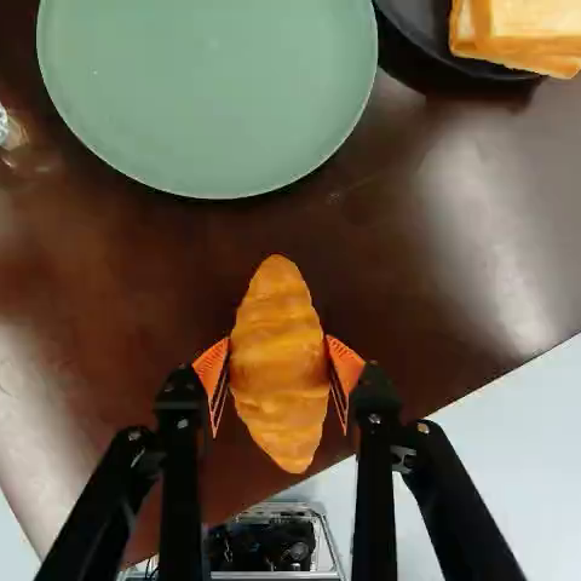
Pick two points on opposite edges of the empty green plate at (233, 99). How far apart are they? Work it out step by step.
Actual span ≈ 23.2 cm
Edges: (52, 99), (367, 99)
Span in pixels = 367 - 52 = 315 px
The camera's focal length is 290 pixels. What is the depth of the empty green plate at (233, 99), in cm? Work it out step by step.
Depth = focal length * actual span / span in pixels = 290 * 23.2 / 315 = 21.4 cm
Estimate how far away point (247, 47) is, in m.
0.228
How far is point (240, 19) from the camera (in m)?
0.227
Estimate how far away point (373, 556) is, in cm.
8.1
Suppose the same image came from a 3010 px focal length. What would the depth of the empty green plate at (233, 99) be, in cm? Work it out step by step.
Depth = focal length * actual span / span in pixels = 3010 * 23.2 / 315 = 221.7 cm
